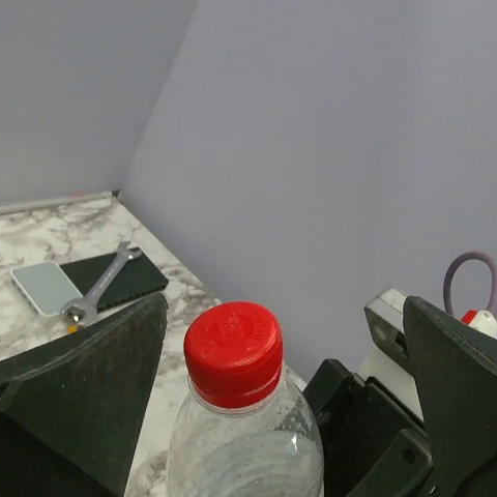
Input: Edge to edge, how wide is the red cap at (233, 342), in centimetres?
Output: roughly 3.1 cm
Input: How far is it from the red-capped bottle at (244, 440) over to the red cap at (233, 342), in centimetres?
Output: approx 4.1 cm
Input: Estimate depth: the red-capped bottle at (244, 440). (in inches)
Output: 5.6 in from the camera.
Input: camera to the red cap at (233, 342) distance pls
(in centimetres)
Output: Roughly 12.6 cm from the viewpoint.
